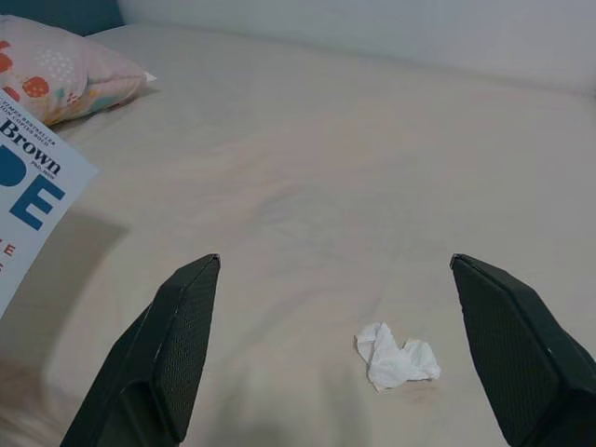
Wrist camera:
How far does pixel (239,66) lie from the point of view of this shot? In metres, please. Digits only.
0.825
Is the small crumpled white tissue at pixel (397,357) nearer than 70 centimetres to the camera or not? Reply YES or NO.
YES
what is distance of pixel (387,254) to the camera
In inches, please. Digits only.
16.3
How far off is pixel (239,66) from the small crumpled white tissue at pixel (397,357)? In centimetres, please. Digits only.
71.2
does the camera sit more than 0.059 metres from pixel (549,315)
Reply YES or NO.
YES
